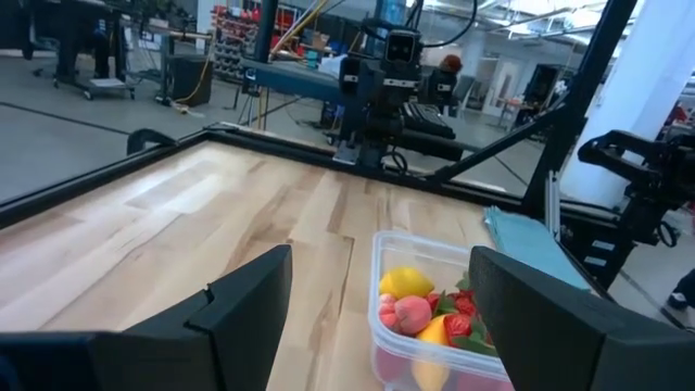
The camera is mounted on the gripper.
Question: Can you see if the lemon near column 404, row 282 is left of the fingertips? Reply YES or NO.
Answer: NO

Question: How far off is the lemon near column 404, row 282 from whoever took this picture? Tell me briefly.
Answer: About 337 mm from the camera.

Question: In the gripper's own coordinates, how far up or down is the lemon near column 404, row 282 from its approach axis? Tell me briefly.
Answer: The lemon near column 404, row 282 is 135 mm down.

